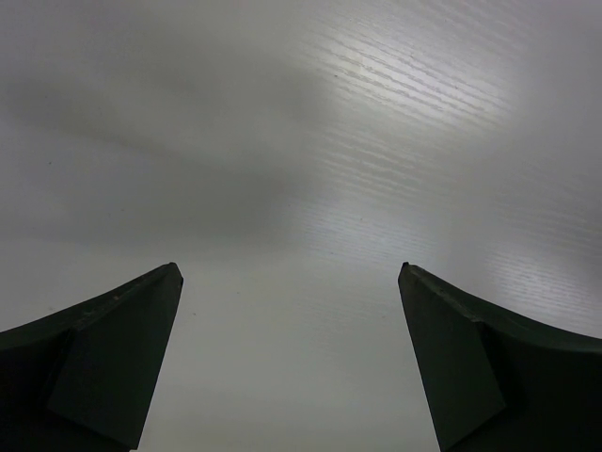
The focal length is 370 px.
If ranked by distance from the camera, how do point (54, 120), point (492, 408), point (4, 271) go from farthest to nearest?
point (4, 271) > point (54, 120) > point (492, 408)

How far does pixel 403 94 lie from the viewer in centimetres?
18.8

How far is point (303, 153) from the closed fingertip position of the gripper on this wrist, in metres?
0.07

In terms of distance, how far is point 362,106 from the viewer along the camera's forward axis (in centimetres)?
18.9

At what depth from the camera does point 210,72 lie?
174mm

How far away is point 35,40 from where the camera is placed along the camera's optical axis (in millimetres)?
161

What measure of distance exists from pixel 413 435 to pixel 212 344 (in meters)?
0.21

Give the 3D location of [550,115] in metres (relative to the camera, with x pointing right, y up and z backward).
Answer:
(0.136, 0.061, -0.201)

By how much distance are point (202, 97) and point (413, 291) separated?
0.13 m

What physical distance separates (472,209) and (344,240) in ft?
0.26

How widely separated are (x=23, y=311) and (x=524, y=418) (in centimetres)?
26.6

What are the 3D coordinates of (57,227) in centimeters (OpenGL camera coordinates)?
(-13.6, -0.1, -20.2)

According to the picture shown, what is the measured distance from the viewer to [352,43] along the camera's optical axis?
6.88 inches

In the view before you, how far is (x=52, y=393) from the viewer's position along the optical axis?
0.248ft

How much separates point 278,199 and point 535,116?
0.15m

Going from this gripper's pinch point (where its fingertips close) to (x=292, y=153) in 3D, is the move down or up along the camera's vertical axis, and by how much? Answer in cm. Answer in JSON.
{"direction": "up", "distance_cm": 5.8}

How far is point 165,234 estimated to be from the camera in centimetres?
21.1

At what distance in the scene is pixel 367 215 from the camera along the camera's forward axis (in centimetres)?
21.8

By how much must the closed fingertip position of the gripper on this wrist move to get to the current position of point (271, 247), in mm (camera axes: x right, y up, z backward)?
(-13, 6, -73)

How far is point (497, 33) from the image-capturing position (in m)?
0.18

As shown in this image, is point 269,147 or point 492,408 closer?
point 492,408

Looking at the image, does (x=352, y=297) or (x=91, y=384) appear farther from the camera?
(x=352, y=297)

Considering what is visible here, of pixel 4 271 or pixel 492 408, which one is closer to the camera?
pixel 492 408

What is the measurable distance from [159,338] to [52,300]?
139 mm

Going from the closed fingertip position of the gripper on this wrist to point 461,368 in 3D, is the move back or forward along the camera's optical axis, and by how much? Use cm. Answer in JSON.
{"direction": "back", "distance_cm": 5.6}

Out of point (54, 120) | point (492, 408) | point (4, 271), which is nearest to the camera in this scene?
point (492, 408)

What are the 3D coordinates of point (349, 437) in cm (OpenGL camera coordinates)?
(3.9, -18.3, -31.7)
